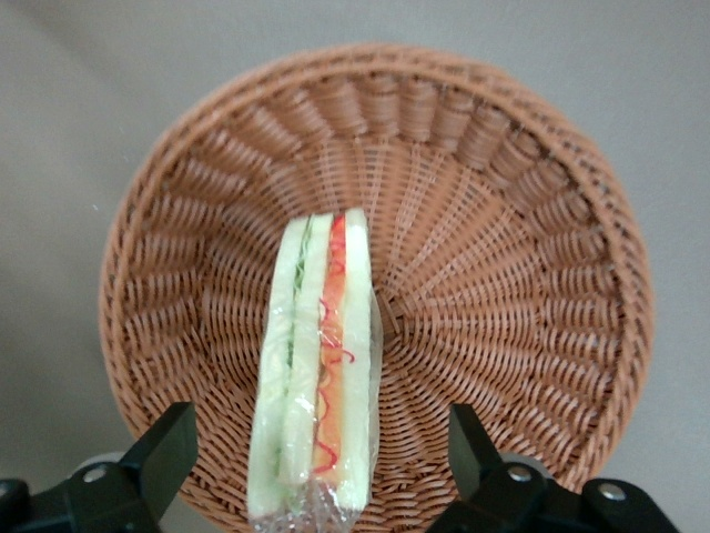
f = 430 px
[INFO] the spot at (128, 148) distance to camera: 0.269 m
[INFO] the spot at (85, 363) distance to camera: 0.294 m
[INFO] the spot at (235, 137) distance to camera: 0.230 m
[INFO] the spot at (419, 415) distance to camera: 0.277 m
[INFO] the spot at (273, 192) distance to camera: 0.260 m
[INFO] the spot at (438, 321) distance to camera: 0.267 m
